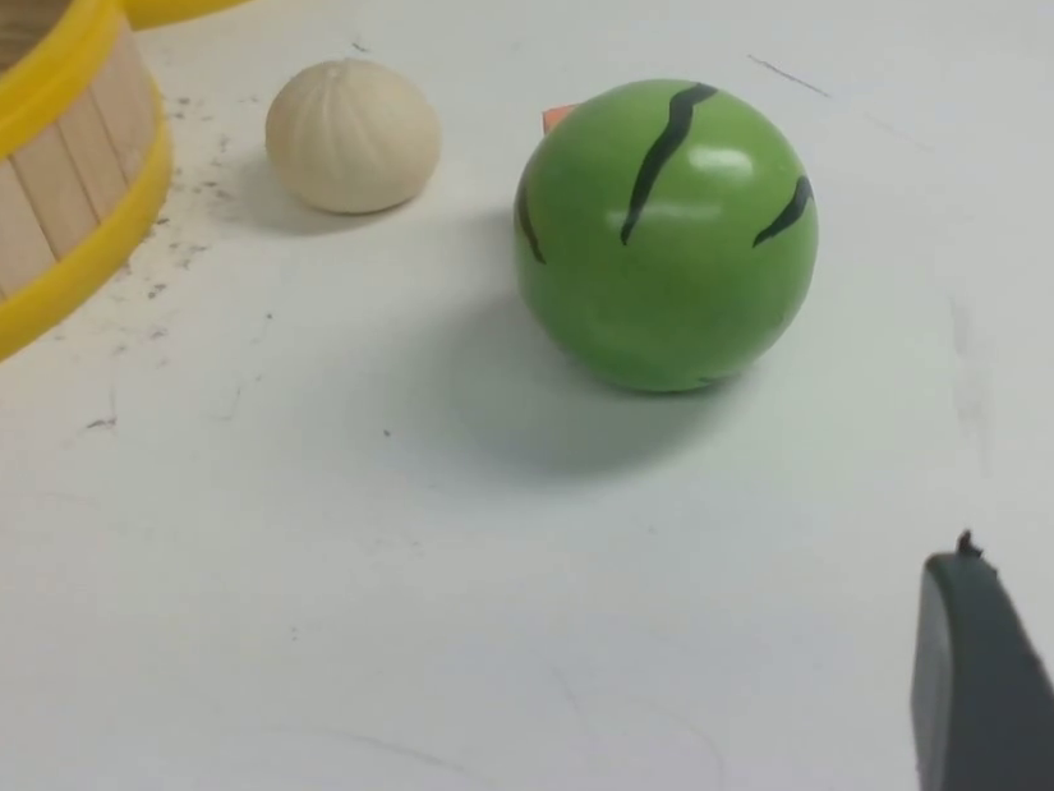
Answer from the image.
[INFO] width of the green ball: 2.8 in
[INFO] camera-to-green ball distance: 10.0 in
